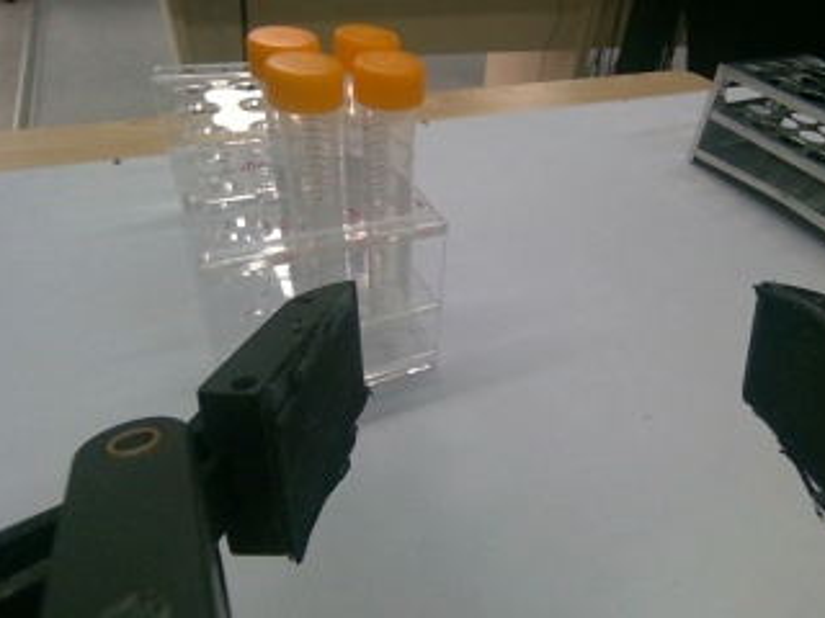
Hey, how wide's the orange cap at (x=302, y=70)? 20 mm
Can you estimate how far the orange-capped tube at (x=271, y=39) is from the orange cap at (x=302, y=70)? 25 mm
